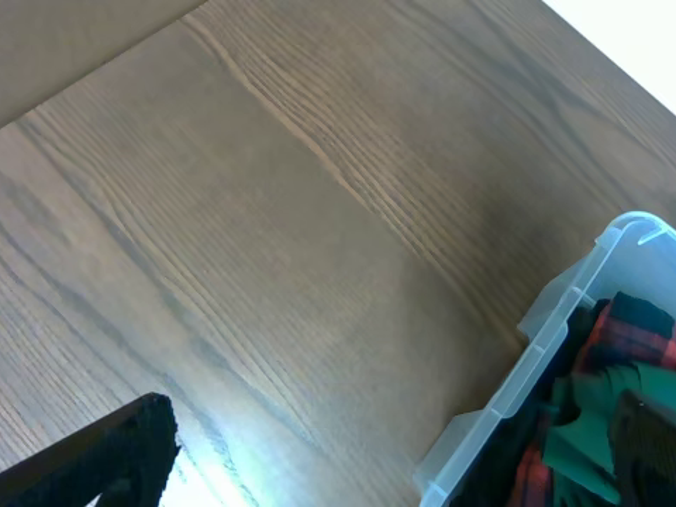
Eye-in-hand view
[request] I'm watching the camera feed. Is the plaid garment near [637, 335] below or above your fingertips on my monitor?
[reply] In the photo, the plaid garment near [637, 335] is above the fingertips.
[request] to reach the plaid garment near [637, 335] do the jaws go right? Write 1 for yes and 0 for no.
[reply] 1
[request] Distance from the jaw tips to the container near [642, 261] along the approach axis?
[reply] About 25 cm along the axis.
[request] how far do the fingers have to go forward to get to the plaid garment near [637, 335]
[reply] Around 22 cm to go.
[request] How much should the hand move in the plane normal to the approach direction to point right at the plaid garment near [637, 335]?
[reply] It's 20 cm to the right and 14 cm down.
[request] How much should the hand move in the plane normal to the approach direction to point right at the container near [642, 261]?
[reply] In the gripper frame, pointing the fingers straight at the container near [642, 261] calls for a shift of 21 cm to the right and 9 cm down.
